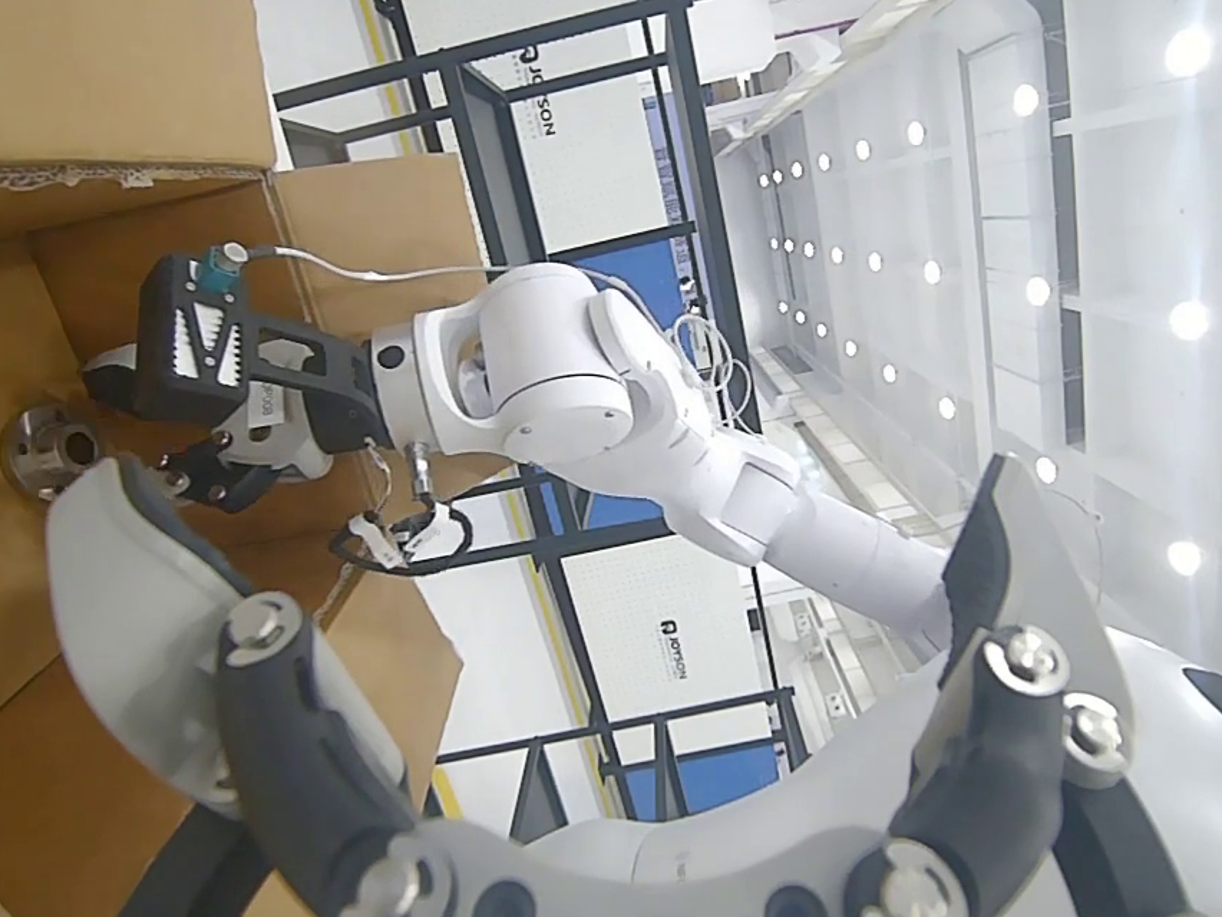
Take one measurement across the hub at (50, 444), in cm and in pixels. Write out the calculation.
Physical span ~ 4.4 cm
Edge pixels: (10, 477), (79, 421)
Span in pixels = sqrt((79 - 10)**2 + (477 - 421)**2) = 89 px
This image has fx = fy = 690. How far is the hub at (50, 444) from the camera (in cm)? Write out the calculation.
Distance = focal length * physical span / span in pixels = 690 * 4.4 / 89 = 34.1 cm
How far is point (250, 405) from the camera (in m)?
0.35
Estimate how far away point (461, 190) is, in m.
0.46
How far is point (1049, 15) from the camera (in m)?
5.32
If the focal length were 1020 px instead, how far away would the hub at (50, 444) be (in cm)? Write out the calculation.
Distance = focal length * physical span / span in pixels = 1020 * 4.4 / 89 = 50.4 cm
